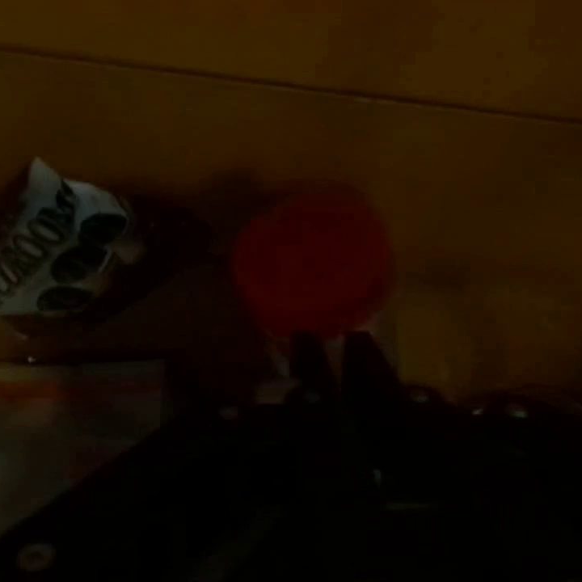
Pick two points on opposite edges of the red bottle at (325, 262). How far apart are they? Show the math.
Real span ≈ 4.8 cm
Endpoints: (235, 284), (388, 248)
Span in the image = √((388 - 235)² + (284 - 248)²) = 157 px
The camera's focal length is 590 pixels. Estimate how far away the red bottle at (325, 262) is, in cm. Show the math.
Depth = focal length × real span / span in the image = 590 × 4.8 / 157 = 18.0 cm
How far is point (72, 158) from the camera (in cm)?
20.8
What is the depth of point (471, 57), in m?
0.17
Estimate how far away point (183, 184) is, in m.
0.21
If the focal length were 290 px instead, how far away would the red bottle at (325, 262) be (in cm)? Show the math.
Depth = focal length × real span / span in the image = 290 × 4.8 / 157 = 8.9 cm
